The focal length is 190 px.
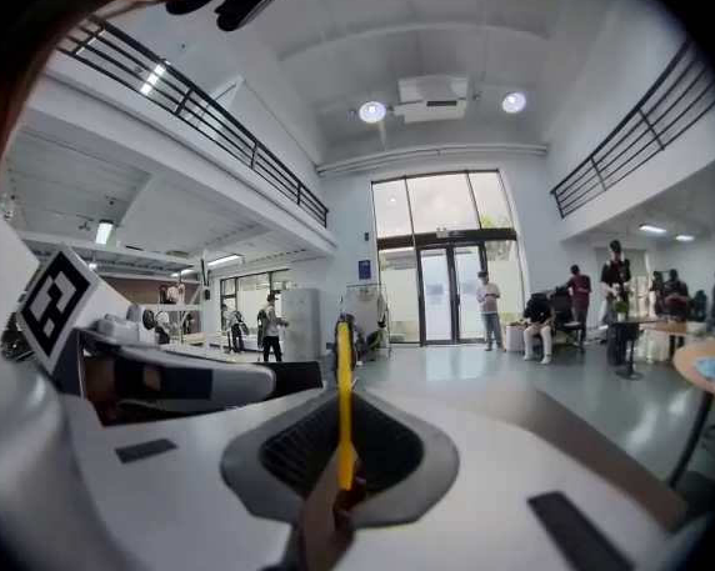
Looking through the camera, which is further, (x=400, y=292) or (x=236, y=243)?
(x=400, y=292)

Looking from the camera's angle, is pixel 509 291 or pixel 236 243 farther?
pixel 509 291

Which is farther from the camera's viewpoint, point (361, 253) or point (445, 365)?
point (361, 253)

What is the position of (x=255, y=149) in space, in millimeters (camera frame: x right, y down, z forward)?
(-1417, -1954, 2138)

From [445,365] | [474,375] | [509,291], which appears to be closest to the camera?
[474,375]

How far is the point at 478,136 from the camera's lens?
3533 millimetres

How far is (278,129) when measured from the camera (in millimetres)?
2883

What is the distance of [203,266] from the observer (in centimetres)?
139.7

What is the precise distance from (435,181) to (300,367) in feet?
17.025

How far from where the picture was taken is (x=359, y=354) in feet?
9.200

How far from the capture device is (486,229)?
3.855 meters

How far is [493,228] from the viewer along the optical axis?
12.531 feet

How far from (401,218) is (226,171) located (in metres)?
3.732

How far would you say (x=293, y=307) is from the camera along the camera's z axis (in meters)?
4.060

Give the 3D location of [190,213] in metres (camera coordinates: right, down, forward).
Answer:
(-2.335, -1.054, 2.021)

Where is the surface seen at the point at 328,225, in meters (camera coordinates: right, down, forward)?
(-0.706, -1.466, 4.438)

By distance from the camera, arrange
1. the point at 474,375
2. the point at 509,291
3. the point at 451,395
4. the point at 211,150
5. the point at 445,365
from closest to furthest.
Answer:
1. the point at 451,395
2. the point at 211,150
3. the point at 474,375
4. the point at 445,365
5. the point at 509,291

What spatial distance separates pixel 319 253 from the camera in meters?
3.955

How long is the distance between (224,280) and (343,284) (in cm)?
422.7

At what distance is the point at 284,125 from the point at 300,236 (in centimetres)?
248.0

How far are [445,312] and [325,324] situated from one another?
276.8 cm

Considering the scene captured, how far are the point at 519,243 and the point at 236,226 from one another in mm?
5798

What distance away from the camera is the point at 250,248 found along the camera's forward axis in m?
3.795
